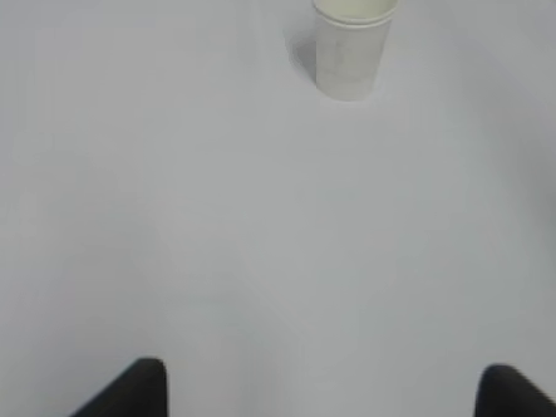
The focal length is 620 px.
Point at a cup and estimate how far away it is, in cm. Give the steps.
Location: (357, 3)
Endpoints: (317, 25), (384, 45)
Span in the image = √((384 − 317)² + (45 − 25)²) = 70 px
Real span ≈ 5.6 cm
Depth = focal length × real span / span in the image = 620 × 5.6 / 70 = 49.6 cm
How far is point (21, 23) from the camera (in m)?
0.585
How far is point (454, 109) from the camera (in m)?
0.537
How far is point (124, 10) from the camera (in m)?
0.608
